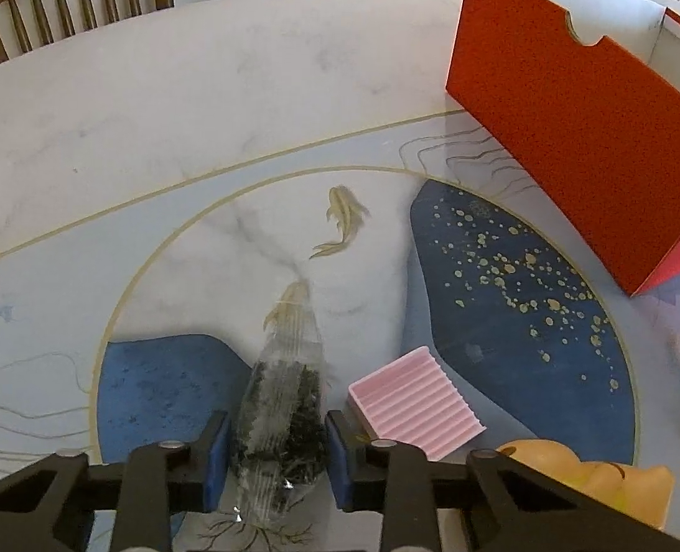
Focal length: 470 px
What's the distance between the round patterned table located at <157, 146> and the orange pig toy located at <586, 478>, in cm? 27.9
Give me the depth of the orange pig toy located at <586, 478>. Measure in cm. 12.3
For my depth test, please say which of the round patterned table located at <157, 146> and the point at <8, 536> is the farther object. round patterned table located at <157, 146>
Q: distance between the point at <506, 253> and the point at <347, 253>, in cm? 8.5
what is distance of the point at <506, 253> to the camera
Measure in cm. 23.6
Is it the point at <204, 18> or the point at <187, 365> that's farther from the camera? point at <204, 18>
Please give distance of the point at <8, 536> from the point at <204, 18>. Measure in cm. 46.6
